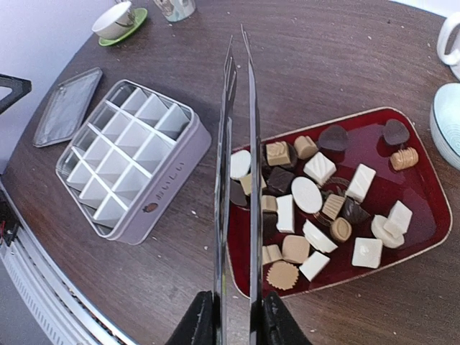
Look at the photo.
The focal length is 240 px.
**Question:** How far past the fingertips, in the pointing direction, is the chocolate located at 397,134? Tell me briefly.
**Answer:** 16.4 cm or so.

**Question:** Along the tool's pointing axis, how far past the tip is the white divided box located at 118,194? Tell me briefly.
**Answer:** 17.2 cm in the pointing direction.

**Question:** Which way, up or down in its own camera frame, should the end effector shift to point directly at the chocolate located at 397,134? Tell me briefly.
**Answer:** Go up to aim at the chocolate located at 397,134.

**Question:** Estimate the left/right move needed to align the gripper with the chocolate located at 397,134. Tell me briefly.
**Answer:** Just about 18.1 cm right.

**Question:** quick check: the white divided box left or right of the tool tip
Tell me briefly.
**Answer:** The white divided box? left.

**Question:** Robot, is the red tray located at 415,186 under 30 cm from your finger tips? (yes/no)
**Answer:** yes

